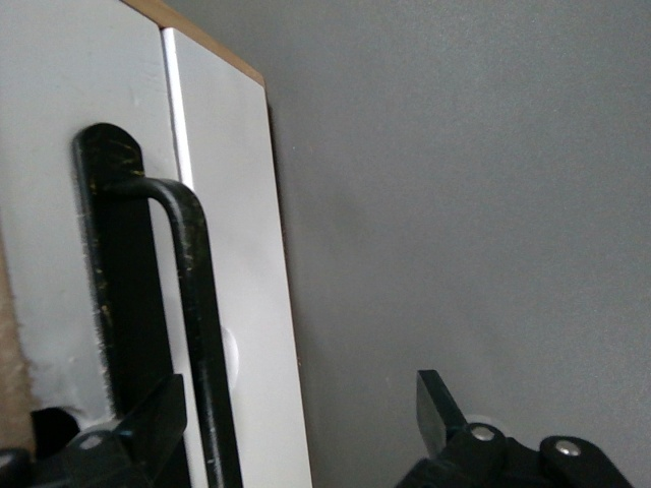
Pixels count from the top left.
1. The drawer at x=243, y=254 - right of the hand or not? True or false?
false
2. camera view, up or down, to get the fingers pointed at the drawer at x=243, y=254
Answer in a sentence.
In this camera frame, the fingers aim at the drawer at x=243, y=254 once they move up.
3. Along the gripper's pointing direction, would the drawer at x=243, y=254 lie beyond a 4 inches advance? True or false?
false
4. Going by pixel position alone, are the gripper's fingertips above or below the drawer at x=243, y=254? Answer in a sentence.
The gripper's fingertips appear below the drawer at x=243, y=254 in the photo.
